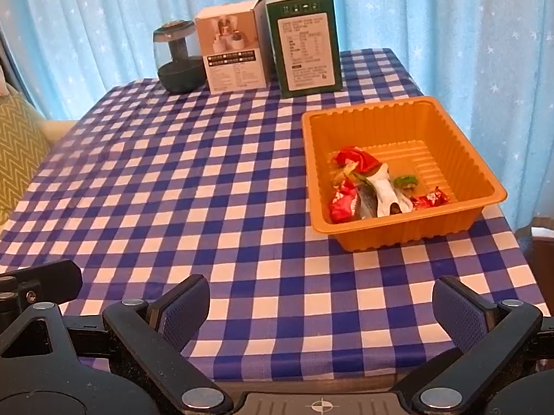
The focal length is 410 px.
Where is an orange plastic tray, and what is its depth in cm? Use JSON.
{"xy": [411, 134], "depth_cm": 64.1}
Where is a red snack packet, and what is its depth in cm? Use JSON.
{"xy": [344, 203], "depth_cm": 47.1}
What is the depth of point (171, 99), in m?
0.915
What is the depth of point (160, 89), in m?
0.976
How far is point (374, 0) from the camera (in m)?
0.965
